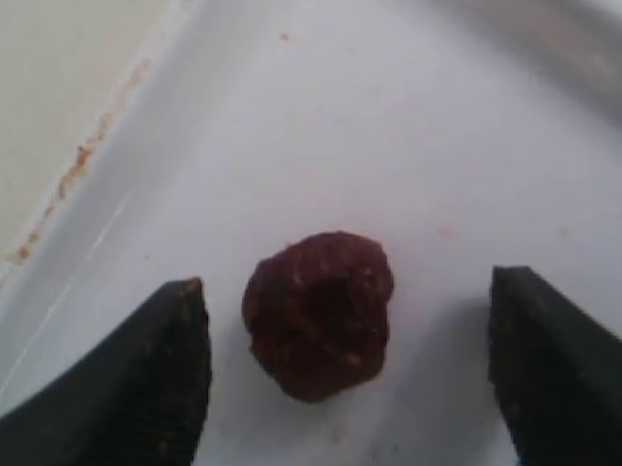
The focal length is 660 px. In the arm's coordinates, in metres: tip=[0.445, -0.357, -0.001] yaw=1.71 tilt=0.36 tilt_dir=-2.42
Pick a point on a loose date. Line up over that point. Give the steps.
Loose date: pixel (317, 316)
Going straight down, the gripper lands at: (346, 323)
Error right in the image ≈ -0.004 m
Error up in the image ≈ 0.003 m
Image right, in the arm's axes = (cos(yaw), sin(yaw)) = (cos(1.71), sin(1.71)) = (-0.139, 0.990)
Image up, in the arm's axes = (-sin(yaw), cos(yaw)) = (-0.990, -0.139)
Move = error right × image right + error up × image up = -0.004 × (-0.139, 0.990) + 0.003 × (-0.990, -0.139) = (-0.002, -0.004) m
New position = tip + move = (0.445, -0.357) + (-0.002, -0.004) = (0.443, -0.361) m
Length of the move = √((-0.002)² + (-0.004)²) = 0.004 m
Lined up before moving (within 0.02 m)? 0.004 < 0.02, so yes
